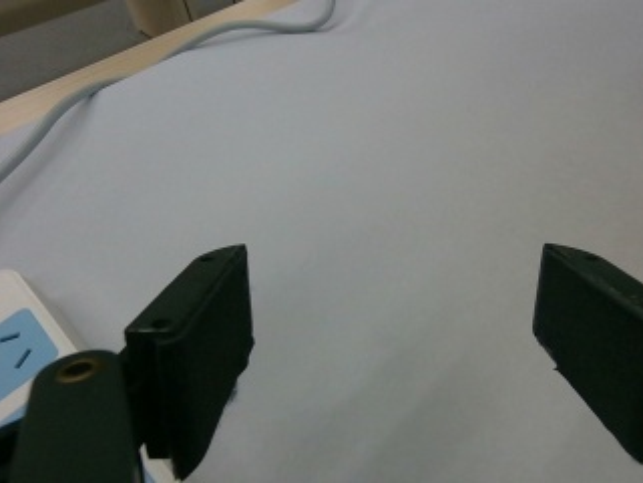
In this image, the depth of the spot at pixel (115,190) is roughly twenty-eight centimetres.
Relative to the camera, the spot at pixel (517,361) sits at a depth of eighteen centimetres.
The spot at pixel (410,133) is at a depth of twenty-nine centimetres.
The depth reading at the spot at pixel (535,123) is twenty-eight centimetres.
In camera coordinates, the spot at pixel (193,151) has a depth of thirty centimetres.
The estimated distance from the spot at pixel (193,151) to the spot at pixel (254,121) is five centimetres.
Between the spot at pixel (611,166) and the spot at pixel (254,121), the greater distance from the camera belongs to the spot at pixel (254,121).
